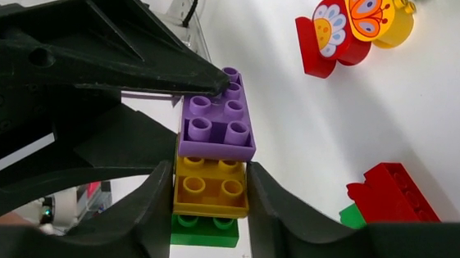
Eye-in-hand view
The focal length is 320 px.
Seen from the camera, does reaching the purple brick @ (216, 132) from its left put the hand between the red lego @ (388, 197) and the purple brick @ (216, 132)?
no
Which half of the photo would a careless crop have to discard to lose the red lego @ (388, 197), left or right?
right
At a constant speed, which of the red lego @ (388, 197) or the purple brick @ (216, 132) would the camera reach sooner if heading straight for it?
the purple brick
If a robot cleared objects in order of distance from the camera, nearest first, would the red lego @ (388, 197) be cleared before the purple brick @ (216, 132)?
no
